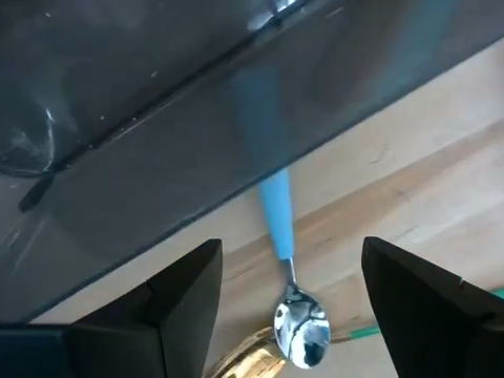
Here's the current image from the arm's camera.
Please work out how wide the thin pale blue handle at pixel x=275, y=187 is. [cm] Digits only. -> 1.2
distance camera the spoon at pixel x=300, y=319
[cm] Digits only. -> 17.3
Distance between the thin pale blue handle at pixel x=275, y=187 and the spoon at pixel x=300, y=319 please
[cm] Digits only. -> 7.4
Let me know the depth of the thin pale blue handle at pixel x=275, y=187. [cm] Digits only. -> 14.5
